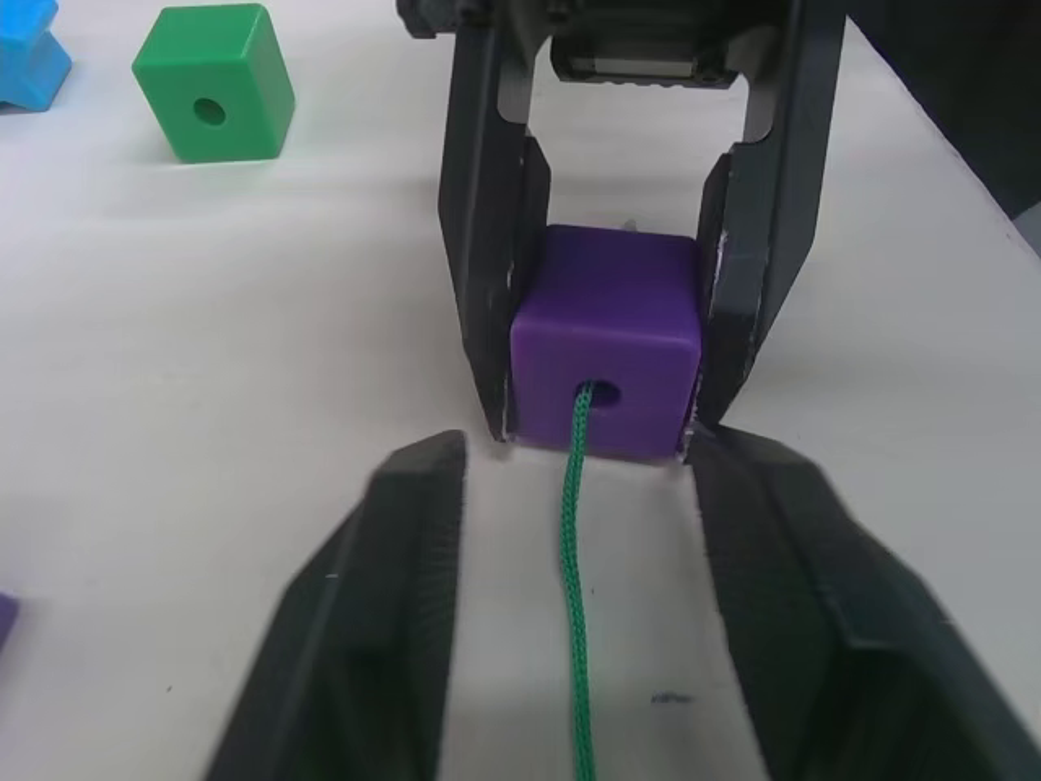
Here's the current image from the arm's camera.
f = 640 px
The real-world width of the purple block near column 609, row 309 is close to 2.9 cm.
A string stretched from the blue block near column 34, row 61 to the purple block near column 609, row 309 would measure 20.9 cm.
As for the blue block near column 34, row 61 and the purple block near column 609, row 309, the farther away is the blue block.
